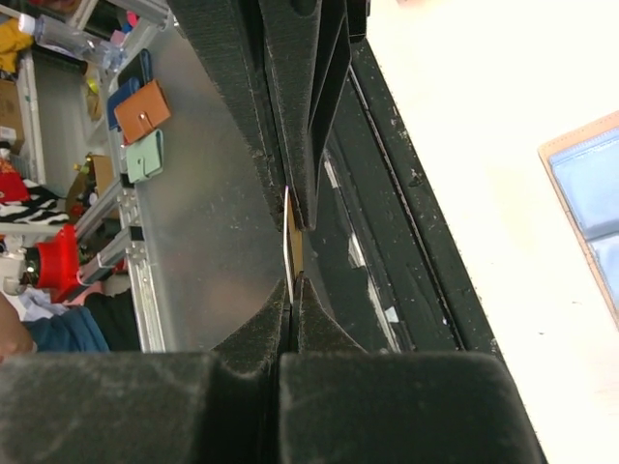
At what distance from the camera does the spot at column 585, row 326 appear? 28.6 cm.
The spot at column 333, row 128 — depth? 44.9 cm.
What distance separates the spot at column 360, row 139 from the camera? 42.4 cm.
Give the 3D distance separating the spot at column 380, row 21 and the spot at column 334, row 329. 41.4 cm.
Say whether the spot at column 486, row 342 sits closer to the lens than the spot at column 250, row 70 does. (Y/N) N.
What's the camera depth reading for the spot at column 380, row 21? 41.1 cm.
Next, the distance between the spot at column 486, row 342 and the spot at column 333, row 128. 28.1 cm.
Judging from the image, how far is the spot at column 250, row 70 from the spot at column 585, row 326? 31.1 cm.
